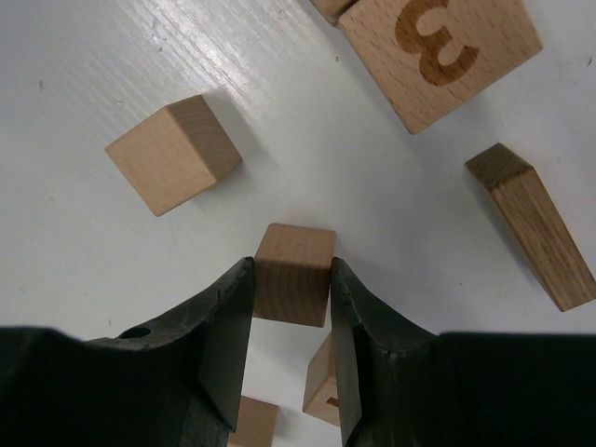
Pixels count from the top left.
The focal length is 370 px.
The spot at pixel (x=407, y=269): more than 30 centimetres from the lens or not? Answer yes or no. No
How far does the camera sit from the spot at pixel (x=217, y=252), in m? I'd estimate 0.174 metres.
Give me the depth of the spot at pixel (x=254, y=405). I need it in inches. Estimated at 8.5 inches.
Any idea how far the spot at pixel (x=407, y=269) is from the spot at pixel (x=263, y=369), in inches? Somewhere around 4.0 inches.
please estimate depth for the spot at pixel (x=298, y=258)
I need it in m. Roughly 0.140 metres from the viewpoint.
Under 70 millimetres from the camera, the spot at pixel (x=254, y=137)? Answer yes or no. No
